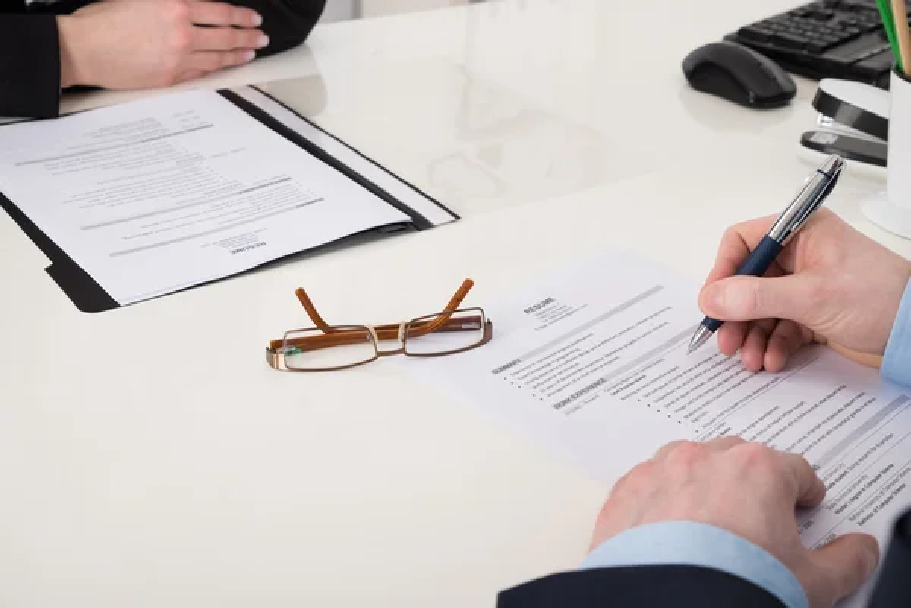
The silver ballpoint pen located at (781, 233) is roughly 0.5 inches across.
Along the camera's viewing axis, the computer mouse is 48.0 inches out.
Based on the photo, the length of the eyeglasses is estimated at 4.8 inches.
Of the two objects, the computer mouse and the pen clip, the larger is the computer mouse.
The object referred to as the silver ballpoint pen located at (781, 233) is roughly 5.4 inches long.
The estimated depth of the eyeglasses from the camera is 34.6 inches.
